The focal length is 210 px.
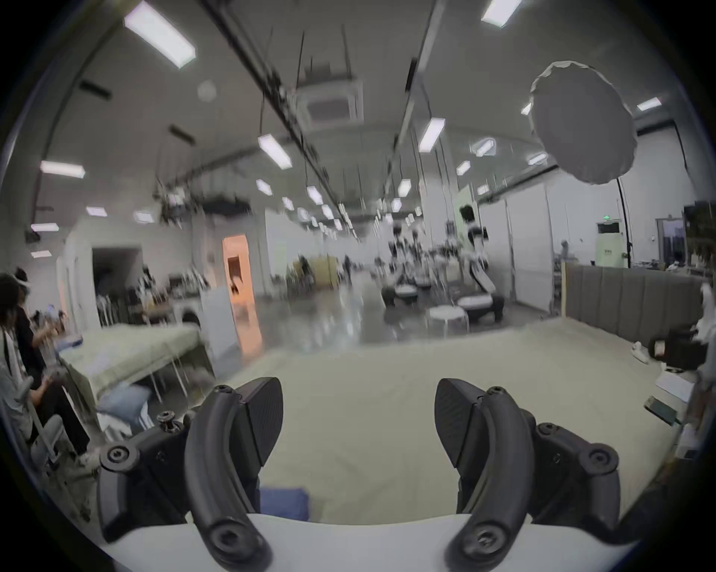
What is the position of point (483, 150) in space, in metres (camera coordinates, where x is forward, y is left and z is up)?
(6.142, -4.865, 5.311)

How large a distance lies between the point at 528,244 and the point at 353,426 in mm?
3412

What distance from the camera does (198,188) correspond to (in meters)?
5.37

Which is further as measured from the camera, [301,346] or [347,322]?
[347,322]

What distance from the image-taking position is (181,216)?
5395 mm

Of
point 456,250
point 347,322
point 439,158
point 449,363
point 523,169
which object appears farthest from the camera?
point 523,169

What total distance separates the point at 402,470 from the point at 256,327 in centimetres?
392.7

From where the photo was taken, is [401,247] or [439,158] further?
[439,158]

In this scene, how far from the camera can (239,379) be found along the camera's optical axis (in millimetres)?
826

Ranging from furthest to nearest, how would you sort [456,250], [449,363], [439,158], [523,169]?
1. [523,169]
2. [439,158]
3. [456,250]
4. [449,363]

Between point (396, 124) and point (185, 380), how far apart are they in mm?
7587

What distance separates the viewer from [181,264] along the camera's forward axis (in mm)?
5579

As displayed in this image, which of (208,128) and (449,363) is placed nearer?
(449,363)

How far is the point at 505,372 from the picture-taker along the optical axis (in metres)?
0.65

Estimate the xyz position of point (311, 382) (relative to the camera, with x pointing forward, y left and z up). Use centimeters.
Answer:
(81.1, 19.2, -39.7)

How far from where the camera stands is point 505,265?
3.25 m

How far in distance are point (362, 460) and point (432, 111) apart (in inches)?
284.48

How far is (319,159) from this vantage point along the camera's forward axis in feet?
23.65

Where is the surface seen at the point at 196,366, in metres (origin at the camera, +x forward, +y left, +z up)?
(1.548, 1.544, -0.766)

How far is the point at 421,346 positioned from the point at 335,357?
45.6cm

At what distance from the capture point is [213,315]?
2.15 metres

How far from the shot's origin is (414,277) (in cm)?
534.8

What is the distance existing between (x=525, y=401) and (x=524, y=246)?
3140 millimetres
